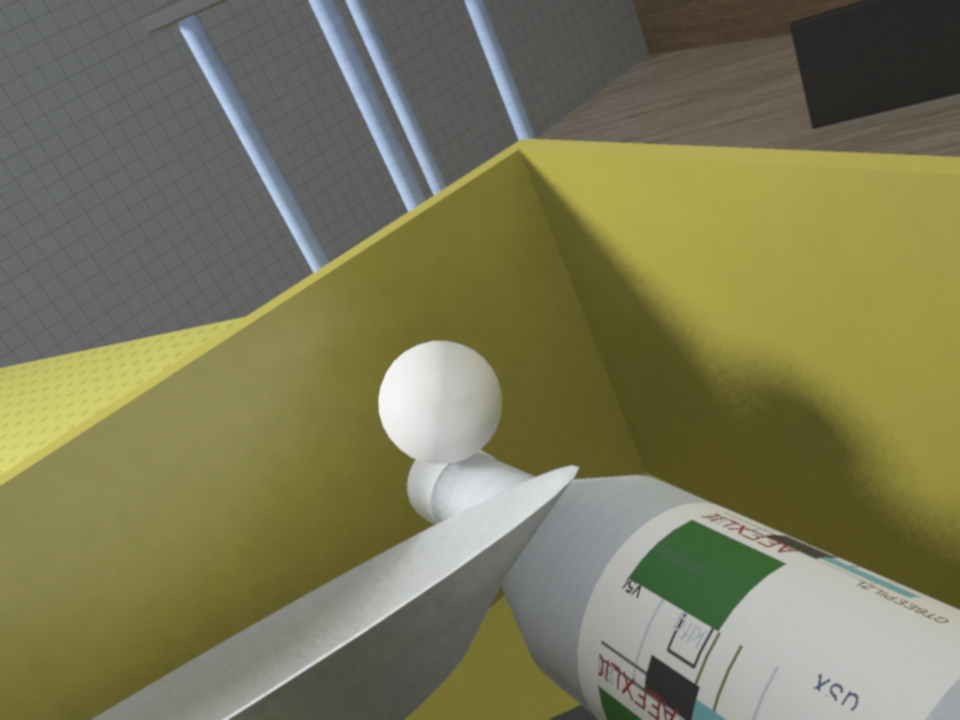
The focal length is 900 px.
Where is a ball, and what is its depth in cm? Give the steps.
Location: (440, 402)
Edge pixels: (379, 402), (501, 402)
Apparent size = 501 - 379 = 122 px
Real size: about 3.8 cm
Distance = focal length * real size / apparent size = 900 * 3.8 / 122 = 28.0 cm
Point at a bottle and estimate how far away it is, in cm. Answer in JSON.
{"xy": [705, 609], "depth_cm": 18.0}
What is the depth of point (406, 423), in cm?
27.4
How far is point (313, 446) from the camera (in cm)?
32.4
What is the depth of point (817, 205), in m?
0.241
